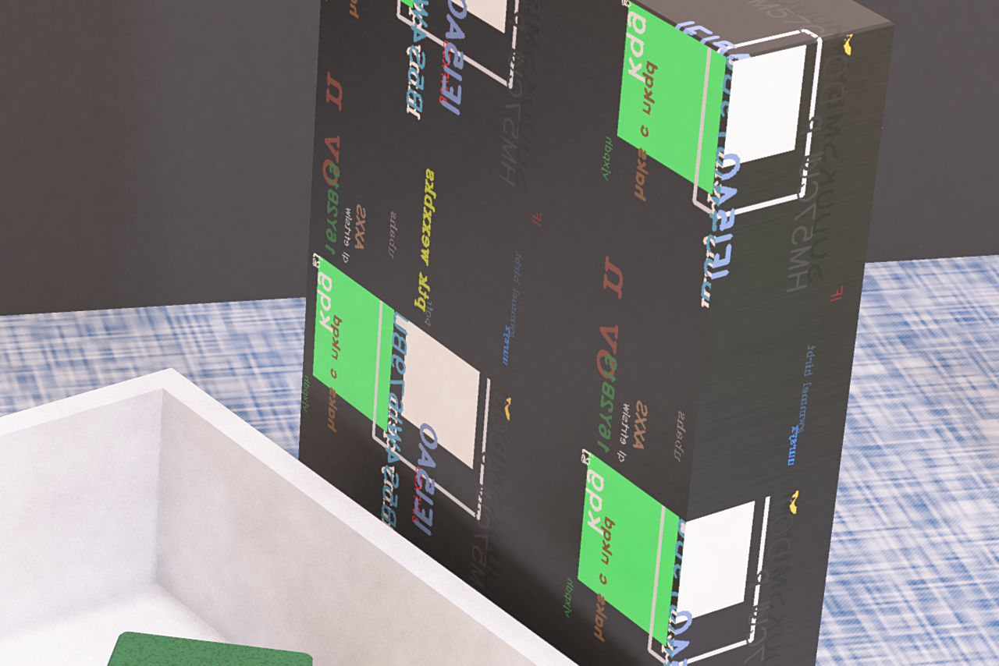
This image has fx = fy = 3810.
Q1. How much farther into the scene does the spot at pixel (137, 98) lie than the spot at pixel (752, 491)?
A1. 33 centimeters

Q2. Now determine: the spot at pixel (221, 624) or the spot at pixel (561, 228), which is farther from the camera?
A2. the spot at pixel (221, 624)

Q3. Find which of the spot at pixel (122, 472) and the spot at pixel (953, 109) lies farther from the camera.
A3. the spot at pixel (953, 109)

